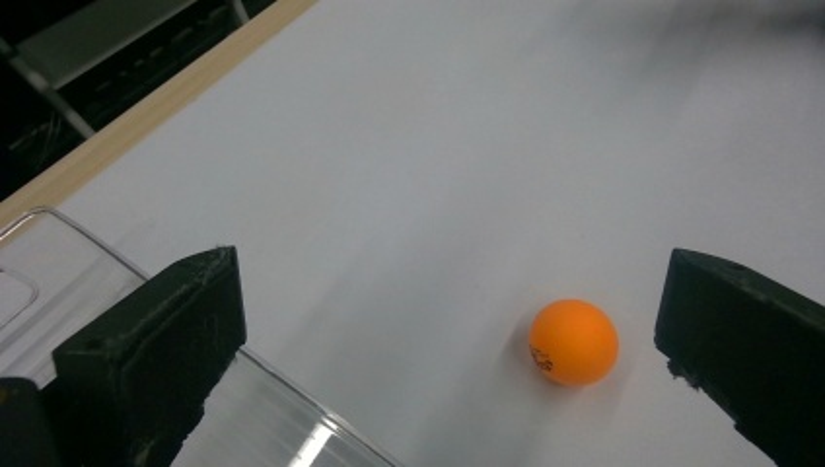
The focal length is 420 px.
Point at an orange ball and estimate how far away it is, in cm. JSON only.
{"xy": [574, 337], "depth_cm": 18.3}
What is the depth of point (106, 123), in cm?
152.5
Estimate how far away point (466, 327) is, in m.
0.23
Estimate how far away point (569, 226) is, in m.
0.26
